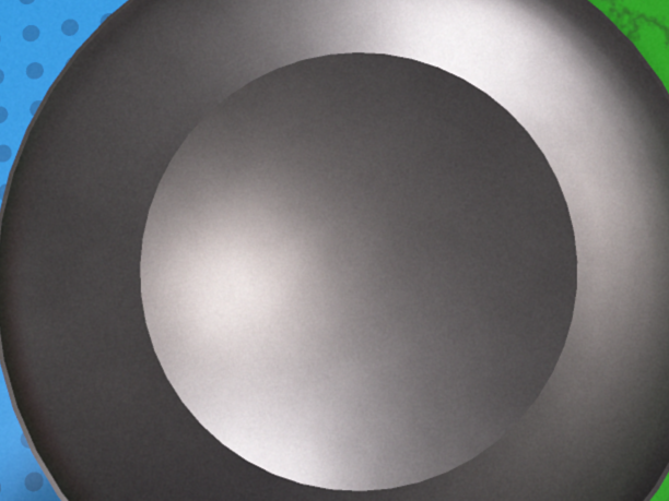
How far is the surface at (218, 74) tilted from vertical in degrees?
66

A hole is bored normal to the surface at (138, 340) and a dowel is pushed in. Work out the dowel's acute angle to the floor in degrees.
67

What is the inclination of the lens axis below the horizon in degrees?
85

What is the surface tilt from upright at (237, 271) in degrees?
90

